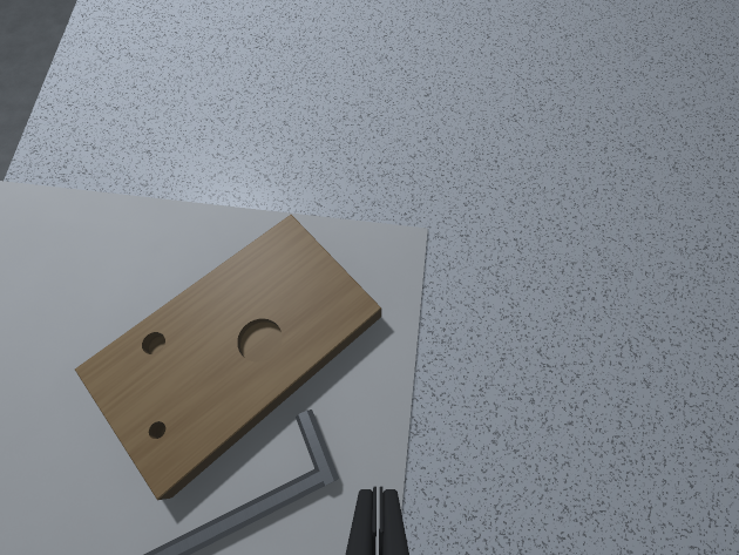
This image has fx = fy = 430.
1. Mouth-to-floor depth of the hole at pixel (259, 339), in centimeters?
0.5
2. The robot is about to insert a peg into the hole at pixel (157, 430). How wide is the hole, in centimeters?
0.7
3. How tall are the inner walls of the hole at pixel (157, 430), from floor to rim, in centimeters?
1.2
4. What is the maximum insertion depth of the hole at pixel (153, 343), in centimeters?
0.7
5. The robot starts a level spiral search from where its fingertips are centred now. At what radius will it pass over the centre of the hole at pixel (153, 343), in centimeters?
12.3
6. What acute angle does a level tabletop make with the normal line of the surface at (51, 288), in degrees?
90
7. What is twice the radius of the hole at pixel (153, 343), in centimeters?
1.1
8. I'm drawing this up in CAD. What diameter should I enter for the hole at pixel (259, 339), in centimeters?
2.1
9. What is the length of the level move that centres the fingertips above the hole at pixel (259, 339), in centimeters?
8.7
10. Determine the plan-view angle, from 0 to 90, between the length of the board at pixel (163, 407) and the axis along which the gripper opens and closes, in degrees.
43
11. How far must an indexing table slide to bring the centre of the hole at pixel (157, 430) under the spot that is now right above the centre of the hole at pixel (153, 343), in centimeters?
3.9
